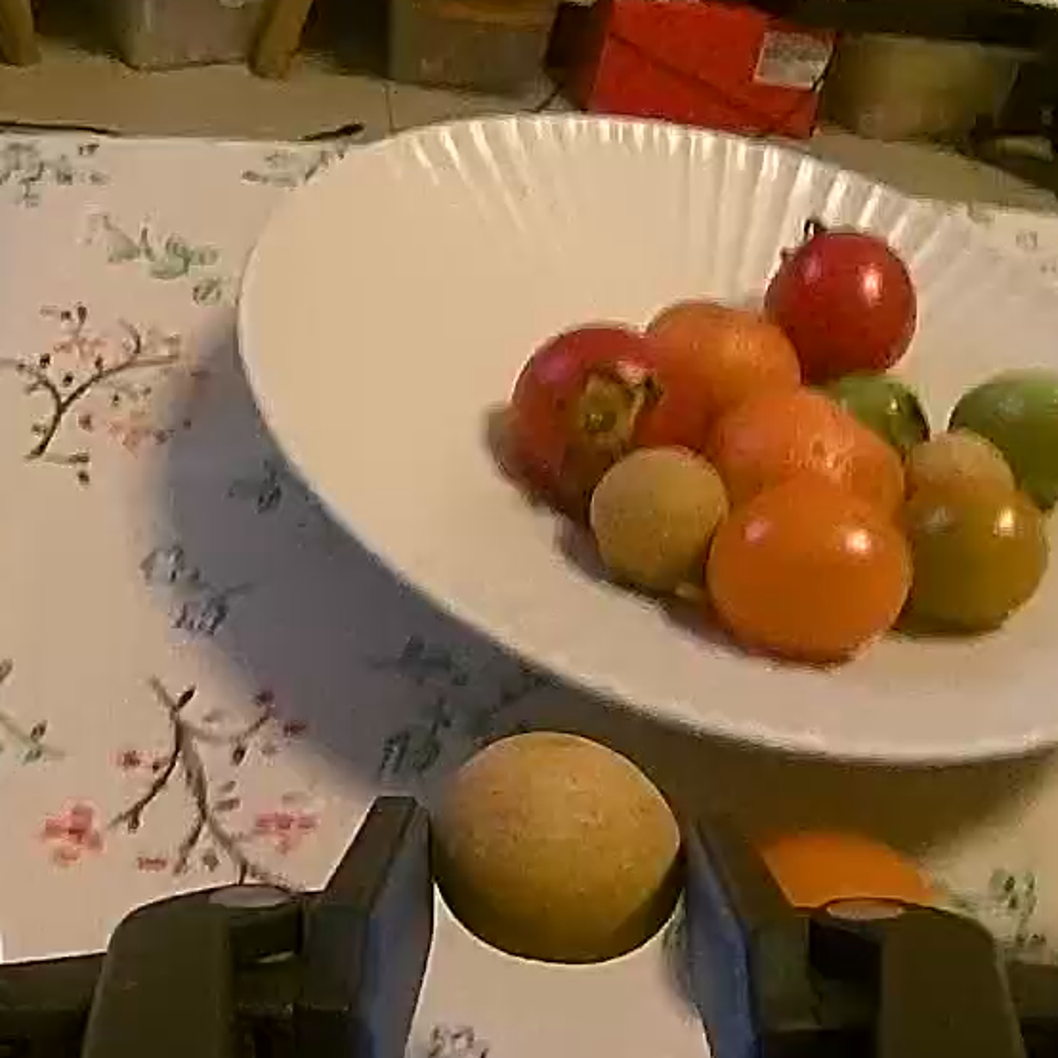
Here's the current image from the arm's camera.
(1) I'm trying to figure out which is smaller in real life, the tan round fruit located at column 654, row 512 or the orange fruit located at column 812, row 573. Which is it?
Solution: tan round fruit
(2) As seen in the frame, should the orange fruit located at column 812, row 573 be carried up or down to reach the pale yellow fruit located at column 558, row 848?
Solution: down
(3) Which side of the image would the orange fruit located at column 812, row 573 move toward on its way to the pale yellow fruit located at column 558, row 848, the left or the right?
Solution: left
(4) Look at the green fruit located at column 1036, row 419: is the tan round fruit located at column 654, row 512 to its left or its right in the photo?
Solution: left
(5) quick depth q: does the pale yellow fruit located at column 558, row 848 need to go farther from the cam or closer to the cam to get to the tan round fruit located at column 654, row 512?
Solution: farther
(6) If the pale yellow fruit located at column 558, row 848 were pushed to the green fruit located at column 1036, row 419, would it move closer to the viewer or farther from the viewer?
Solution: farther
